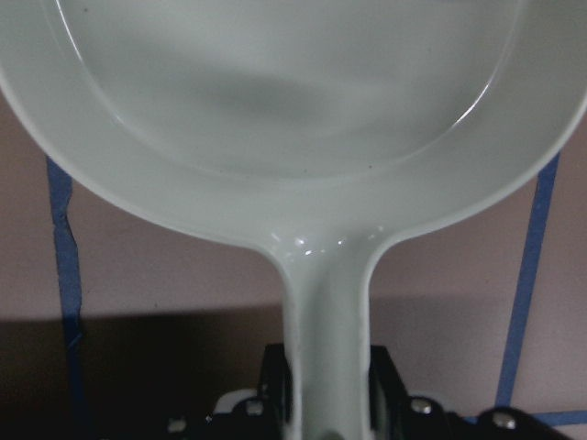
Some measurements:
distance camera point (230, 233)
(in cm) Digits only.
15.9
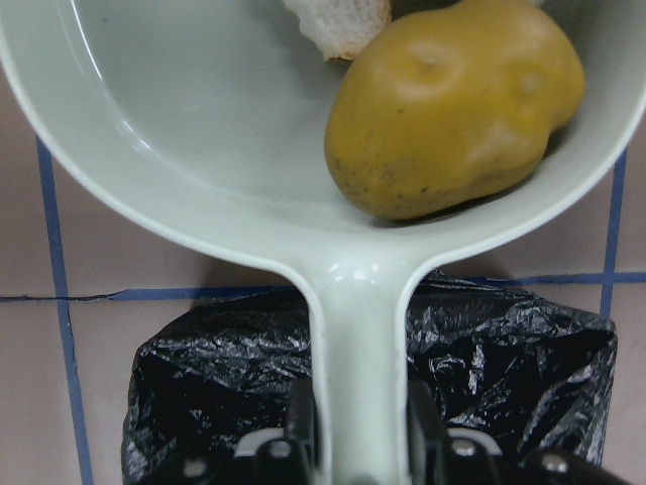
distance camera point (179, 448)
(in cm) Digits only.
31.1
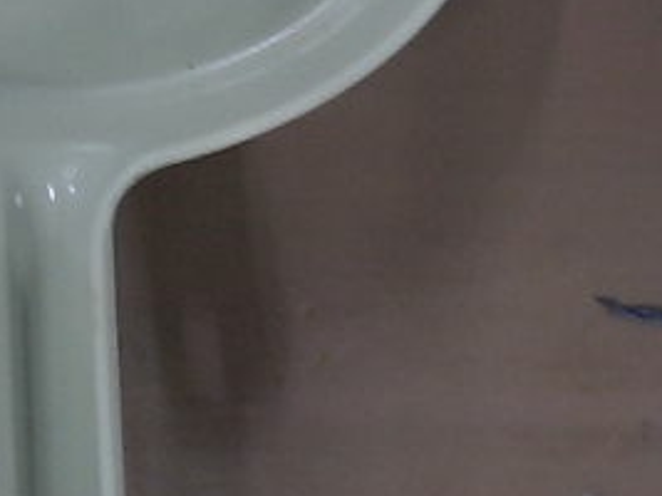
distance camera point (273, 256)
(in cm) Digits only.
31.1
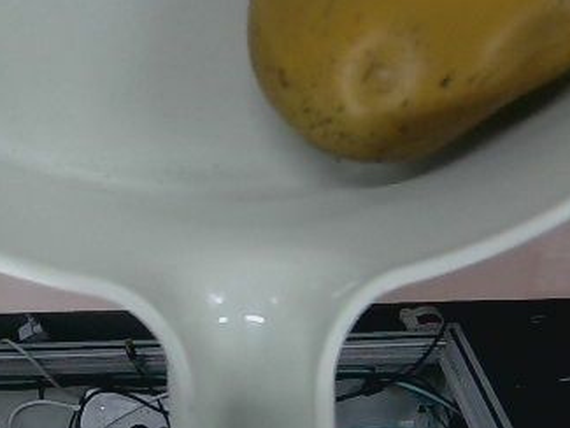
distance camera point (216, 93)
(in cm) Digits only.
19.8
